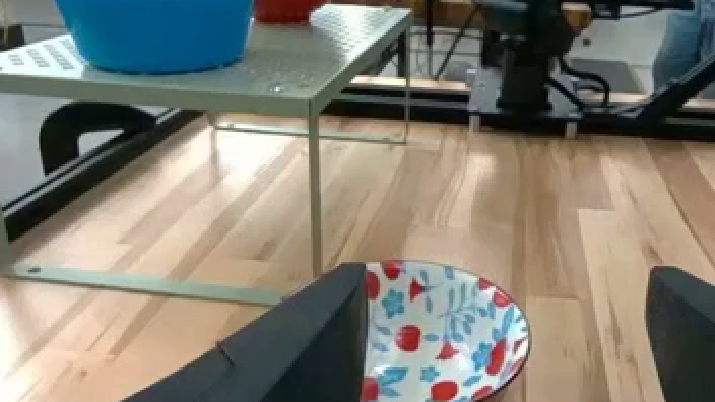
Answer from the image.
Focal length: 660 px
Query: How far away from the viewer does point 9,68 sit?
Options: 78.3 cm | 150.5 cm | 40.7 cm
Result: 40.7 cm
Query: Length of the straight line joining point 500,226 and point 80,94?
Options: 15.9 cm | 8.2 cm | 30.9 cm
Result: 30.9 cm
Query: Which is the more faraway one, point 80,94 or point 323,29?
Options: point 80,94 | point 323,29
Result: point 323,29
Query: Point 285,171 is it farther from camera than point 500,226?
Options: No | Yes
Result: Yes
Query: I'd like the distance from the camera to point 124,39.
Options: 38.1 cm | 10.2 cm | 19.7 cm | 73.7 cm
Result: 38.1 cm
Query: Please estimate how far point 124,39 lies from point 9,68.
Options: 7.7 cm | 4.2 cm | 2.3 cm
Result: 7.7 cm
